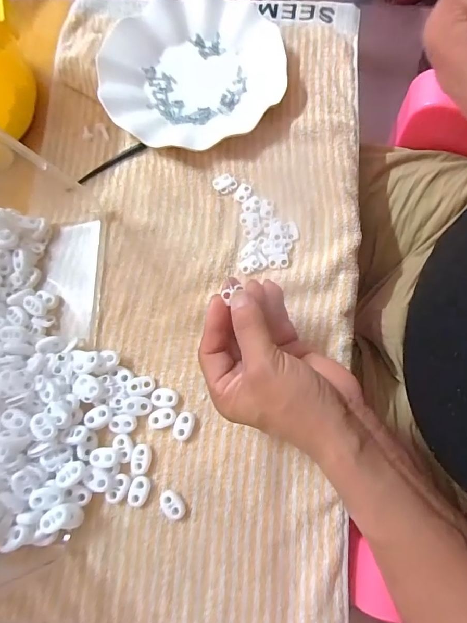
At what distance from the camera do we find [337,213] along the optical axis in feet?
1.162

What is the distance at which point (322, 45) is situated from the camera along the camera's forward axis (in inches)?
16.05

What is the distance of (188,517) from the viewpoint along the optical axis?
0.326 m

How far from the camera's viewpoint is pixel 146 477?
335 mm

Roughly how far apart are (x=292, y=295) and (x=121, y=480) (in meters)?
0.205

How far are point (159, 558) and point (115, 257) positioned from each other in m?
0.254

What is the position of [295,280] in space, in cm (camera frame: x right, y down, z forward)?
(5.8, -2.8, 34.4)

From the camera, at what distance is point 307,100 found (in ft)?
1.272

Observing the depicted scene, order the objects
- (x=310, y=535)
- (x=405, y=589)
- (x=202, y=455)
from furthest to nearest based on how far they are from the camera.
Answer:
(x=202, y=455), (x=310, y=535), (x=405, y=589)

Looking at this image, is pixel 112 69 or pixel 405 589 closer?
pixel 405 589

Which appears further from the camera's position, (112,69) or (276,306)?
(112,69)

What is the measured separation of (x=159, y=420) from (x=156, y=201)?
0.203 meters

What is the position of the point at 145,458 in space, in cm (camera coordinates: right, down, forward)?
(-6.7, 11.8, 33.8)

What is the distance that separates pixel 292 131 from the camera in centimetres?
37.9

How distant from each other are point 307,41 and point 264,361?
370mm

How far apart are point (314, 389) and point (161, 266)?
19.8 centimetres

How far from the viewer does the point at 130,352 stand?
14.36 inches

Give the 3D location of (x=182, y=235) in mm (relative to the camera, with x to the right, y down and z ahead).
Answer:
(-44, -72, 381)

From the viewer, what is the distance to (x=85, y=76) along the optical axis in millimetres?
430

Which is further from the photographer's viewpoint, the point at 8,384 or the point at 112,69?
the point at 112,69

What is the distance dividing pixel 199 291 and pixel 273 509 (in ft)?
0.626

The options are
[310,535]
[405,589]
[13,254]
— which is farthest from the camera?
[13,254]

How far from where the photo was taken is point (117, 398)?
13.65 inches
